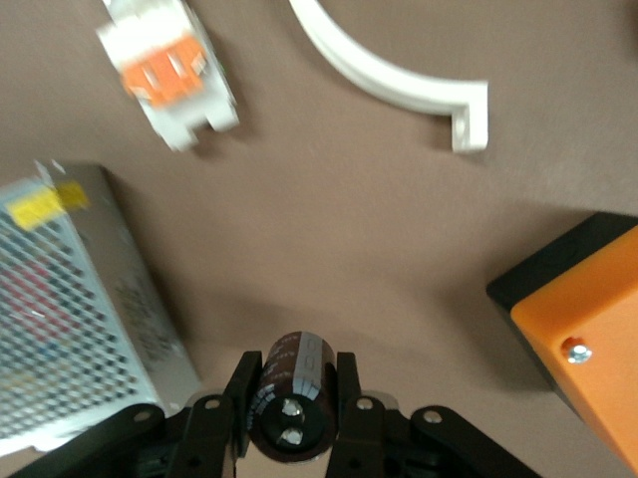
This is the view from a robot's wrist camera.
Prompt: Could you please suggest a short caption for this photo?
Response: Robot gripper among assorted parts

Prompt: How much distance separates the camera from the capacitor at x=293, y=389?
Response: Approximately 12.4 cm.

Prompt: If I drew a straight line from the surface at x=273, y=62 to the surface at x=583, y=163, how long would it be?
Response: Approximately 15.3 cm.

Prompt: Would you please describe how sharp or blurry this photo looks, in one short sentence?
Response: The photo is somewhat blurry overall, with soft edges on many of the objects.

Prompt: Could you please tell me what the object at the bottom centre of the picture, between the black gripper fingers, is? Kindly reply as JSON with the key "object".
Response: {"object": "cylindrical capacitor"}

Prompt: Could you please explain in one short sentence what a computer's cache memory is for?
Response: Cache memory keeps frequently used data close to the processor so it can be reached quickly.

